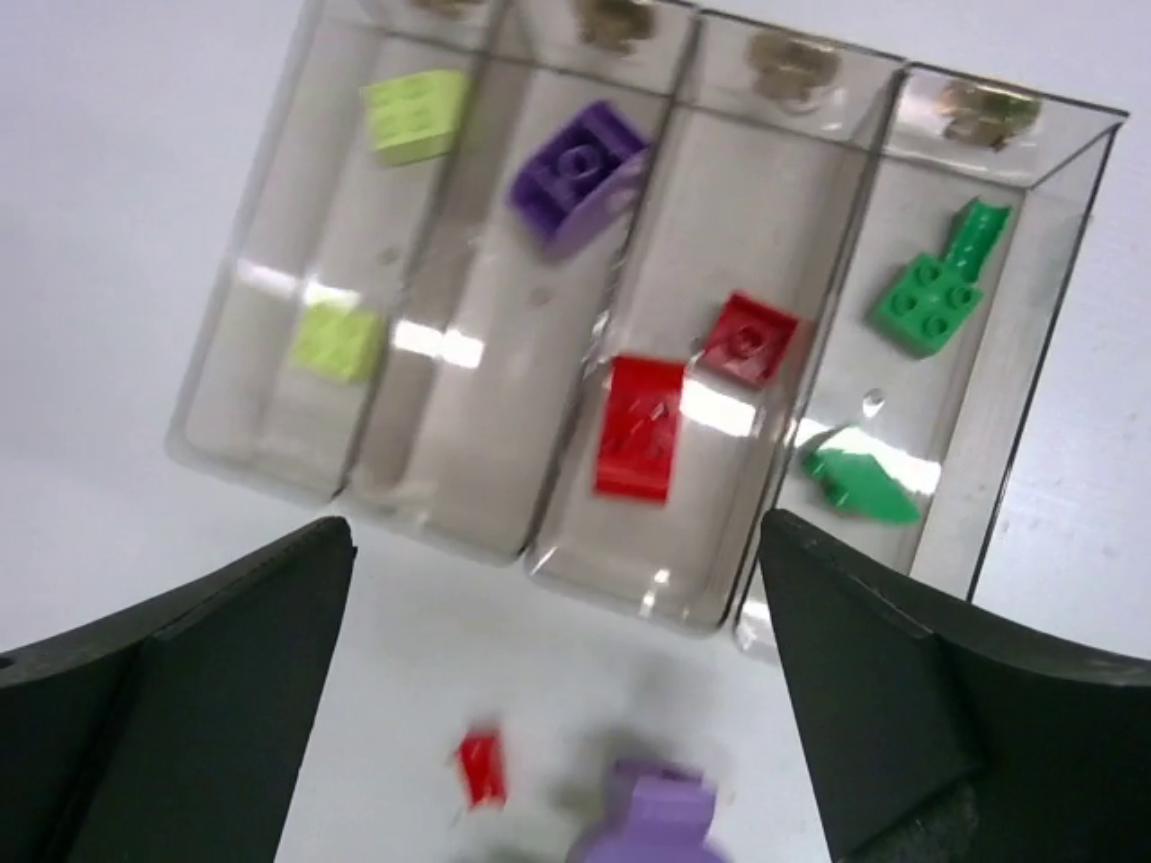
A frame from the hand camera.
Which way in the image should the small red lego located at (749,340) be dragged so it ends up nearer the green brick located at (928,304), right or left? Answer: right
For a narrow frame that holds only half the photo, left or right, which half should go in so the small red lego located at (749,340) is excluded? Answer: left
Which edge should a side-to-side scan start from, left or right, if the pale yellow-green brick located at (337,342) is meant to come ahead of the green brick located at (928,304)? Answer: left
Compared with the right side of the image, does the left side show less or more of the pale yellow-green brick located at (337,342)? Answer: more
